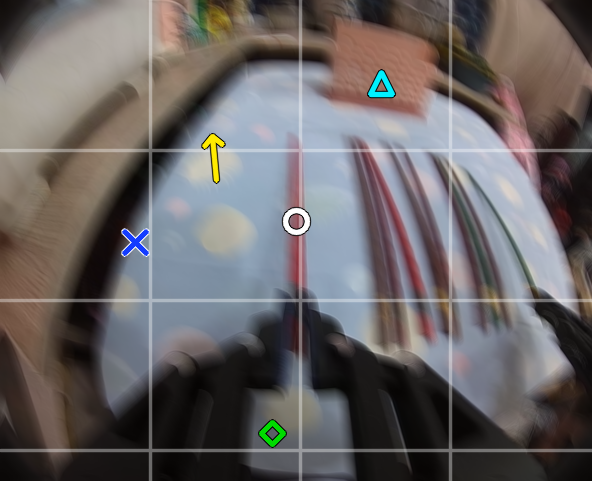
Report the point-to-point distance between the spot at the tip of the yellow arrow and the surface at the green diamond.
30.9cm
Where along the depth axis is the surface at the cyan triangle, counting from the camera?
28.1cm
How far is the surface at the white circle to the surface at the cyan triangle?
28.9cm
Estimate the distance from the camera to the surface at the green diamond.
10.9cm
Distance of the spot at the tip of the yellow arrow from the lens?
25.3cm
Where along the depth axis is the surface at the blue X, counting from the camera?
17.3cm
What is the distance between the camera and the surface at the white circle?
17.6cm
